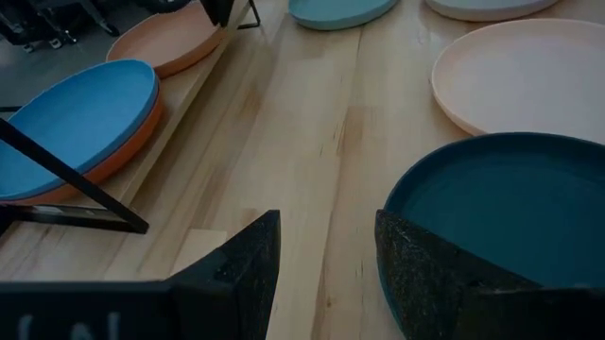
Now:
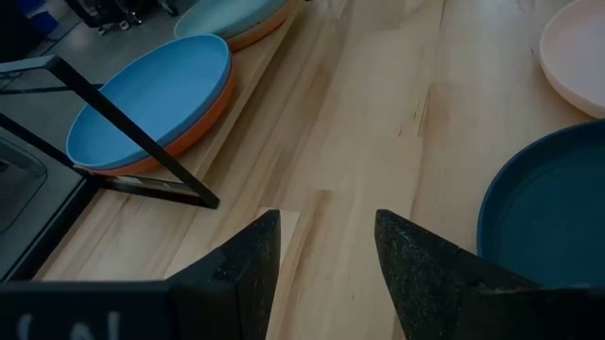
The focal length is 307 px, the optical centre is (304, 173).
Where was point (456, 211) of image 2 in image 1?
[366, 220]
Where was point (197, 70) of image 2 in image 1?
[124, 95]
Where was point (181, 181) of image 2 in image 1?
[105, 208]
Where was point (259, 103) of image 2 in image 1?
[191, 127]
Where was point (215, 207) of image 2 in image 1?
[143, 232]
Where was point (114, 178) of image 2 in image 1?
[31, 208]
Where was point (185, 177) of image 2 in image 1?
[109, 203]
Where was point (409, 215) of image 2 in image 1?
[327, 228]
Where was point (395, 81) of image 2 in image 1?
[318, 105]
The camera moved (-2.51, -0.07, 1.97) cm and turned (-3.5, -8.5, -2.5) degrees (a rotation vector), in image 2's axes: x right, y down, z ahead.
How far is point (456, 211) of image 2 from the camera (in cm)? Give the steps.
Match in image 1: (366, 220)
Lens distortion: small
Without the rotation = (366, 220) rotated by (3.5, 8.5, 2.5) degrees = (413, 206)
Disparity in x = 413 − 456 = -43 px
Pixels from centre = 413 − 304 = 109 px
Depth = (focal length × move right − pixels from centre × move ahead) ÷ disparity = (307 × (-2.51) − 109 × 1.97) ÷ (-43) = (-770.57 − 214.73) ÷ (-43) = -985.3 ÷ (-43) = 22.9 cm
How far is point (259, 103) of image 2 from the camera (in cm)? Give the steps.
Match in image 1: (191, 127)
Lens distortion: small
Without the rotation = (191, 127) rotated by (3.5, 8.5, 2.5) degrees = (242, 106)
Disparity in x = 242 − 259 = -17 px
Pixels from centre = 242 − 304 = -62 px
Depth = (focal length × move right − pixels from centre × move ahead) ÷ disparity = (307 × (-2.51) − (-62) × 1.97) ÷ (-17) = (-770.57 − (-122.14)) ÷ (-17) = -648.43 ÷ (-17) = 38.1 cm
